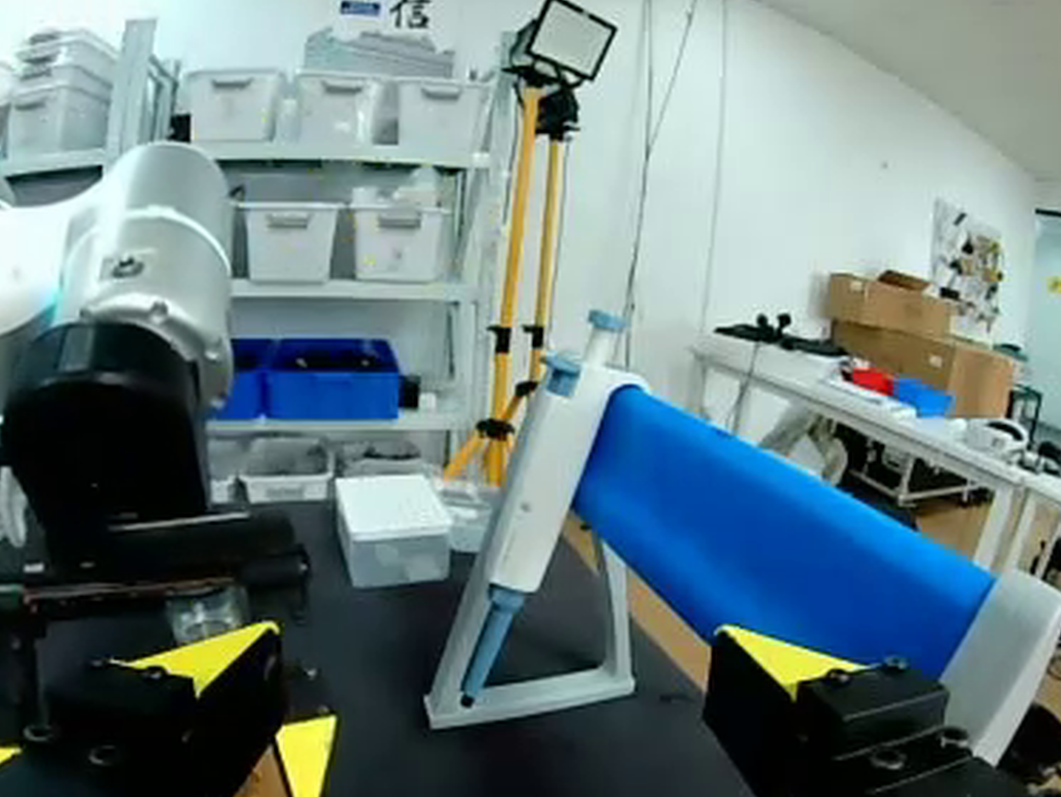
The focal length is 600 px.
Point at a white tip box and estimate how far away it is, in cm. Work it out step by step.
Position in the image: (391, 525)
Endpoints: (337, 534), (450, 523)
Apparent size = √((450 − 337)² + (534 − 523)²) = 114 px
Actual size ≈ 11.3 cm
Distance from the camera = focal length × actual size ÷ apparent size = 600 × 11.3 ÷ 114 = 59.5 cm
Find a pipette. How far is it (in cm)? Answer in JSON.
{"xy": [519, 525], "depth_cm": 29.1}
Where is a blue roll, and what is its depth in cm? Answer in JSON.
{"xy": [789, 530], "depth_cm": 17.5}
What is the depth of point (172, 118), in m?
1.632
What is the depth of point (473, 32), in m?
2.071
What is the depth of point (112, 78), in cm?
149.3
